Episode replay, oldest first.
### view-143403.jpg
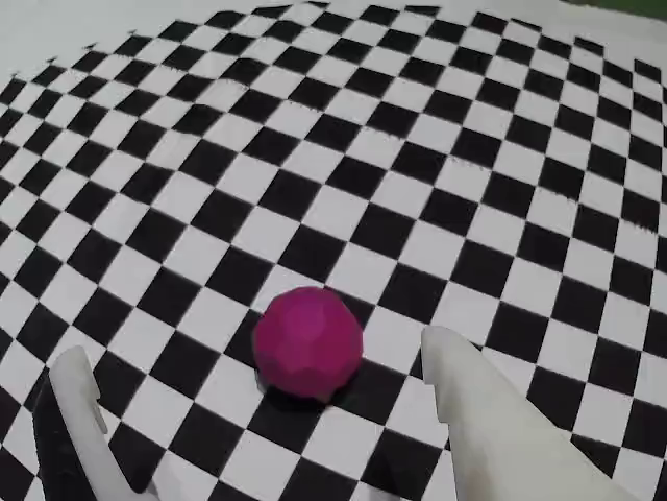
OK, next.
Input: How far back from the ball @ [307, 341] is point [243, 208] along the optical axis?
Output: around 6.1 centimetres
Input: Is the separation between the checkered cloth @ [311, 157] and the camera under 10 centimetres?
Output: no
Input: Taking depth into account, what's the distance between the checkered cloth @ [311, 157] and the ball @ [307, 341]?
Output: around 10.1 centimetres
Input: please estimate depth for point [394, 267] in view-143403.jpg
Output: around 20.8 centimetres
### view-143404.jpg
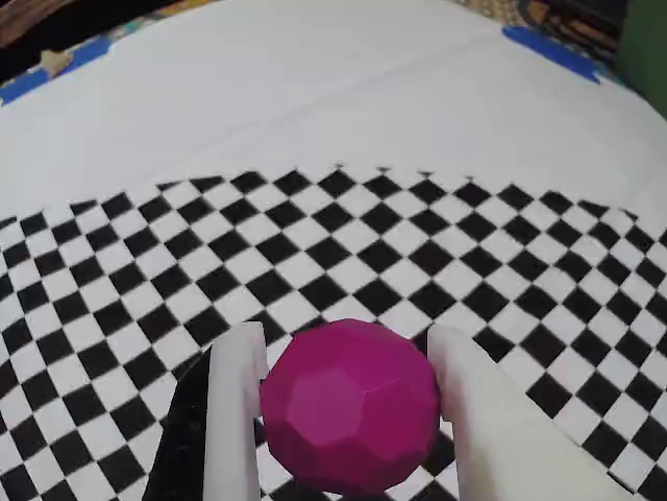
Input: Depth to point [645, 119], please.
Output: around 43.5 centimetres
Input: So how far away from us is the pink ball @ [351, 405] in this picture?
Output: around 9.7 centimetres
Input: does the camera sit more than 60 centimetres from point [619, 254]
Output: no
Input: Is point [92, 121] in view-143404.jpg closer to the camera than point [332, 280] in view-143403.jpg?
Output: no
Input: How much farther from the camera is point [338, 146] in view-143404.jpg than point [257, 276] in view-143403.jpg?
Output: 17.5 centimetres
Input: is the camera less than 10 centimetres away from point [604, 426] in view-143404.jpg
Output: no
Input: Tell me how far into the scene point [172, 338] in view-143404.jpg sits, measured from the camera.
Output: around 26.9 centimetres
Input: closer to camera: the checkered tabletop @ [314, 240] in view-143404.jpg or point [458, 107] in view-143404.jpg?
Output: the checkered tabletop @ [314, 240] in view-143404.jpg
